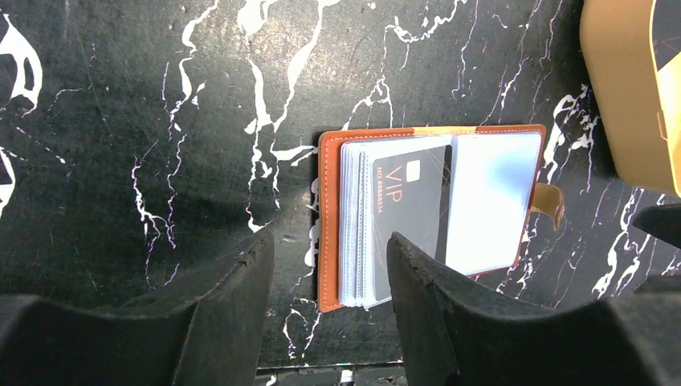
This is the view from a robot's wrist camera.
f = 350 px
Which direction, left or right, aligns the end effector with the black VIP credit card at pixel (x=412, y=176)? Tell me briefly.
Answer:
Right for the black VIP credit card.
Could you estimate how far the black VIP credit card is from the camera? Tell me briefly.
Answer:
18.7 centimeters, roughly.
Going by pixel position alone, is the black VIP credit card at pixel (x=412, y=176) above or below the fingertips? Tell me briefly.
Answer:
In the frame, the black VIP credit card at pixel (x=412, y=176) is above the fingertips.
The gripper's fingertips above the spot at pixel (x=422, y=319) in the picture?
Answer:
Yes.
